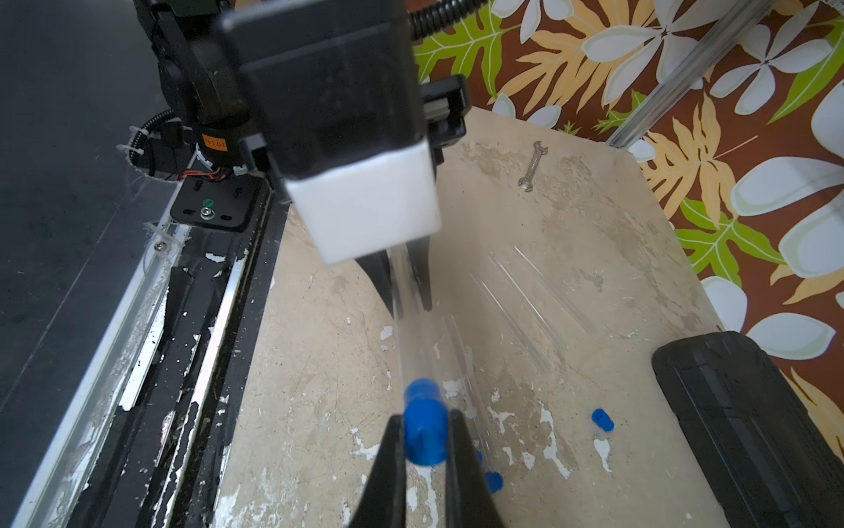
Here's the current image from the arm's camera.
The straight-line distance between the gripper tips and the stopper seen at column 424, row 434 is 0.5 in.
